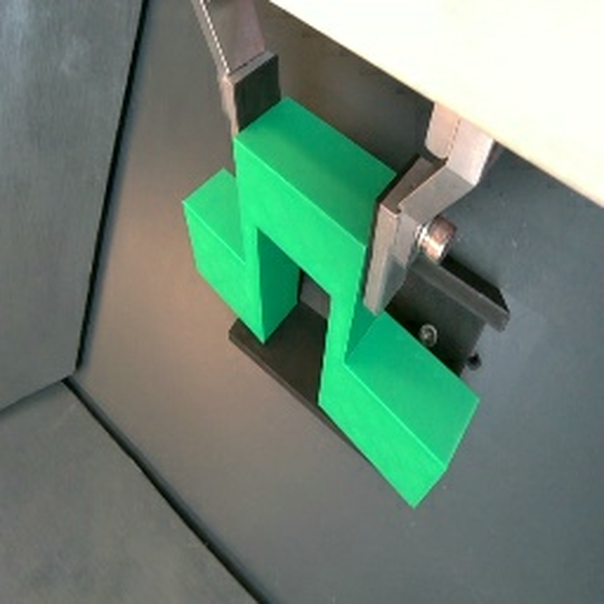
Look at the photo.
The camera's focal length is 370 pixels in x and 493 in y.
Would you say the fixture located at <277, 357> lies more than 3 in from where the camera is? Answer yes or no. yes
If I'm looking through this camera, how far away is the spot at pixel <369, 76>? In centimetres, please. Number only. 20.3
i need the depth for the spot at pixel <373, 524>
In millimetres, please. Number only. 237
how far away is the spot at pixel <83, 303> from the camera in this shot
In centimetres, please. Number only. 31.3
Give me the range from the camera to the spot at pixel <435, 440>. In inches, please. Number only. 5.7
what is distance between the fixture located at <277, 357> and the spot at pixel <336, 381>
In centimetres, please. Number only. 5.2
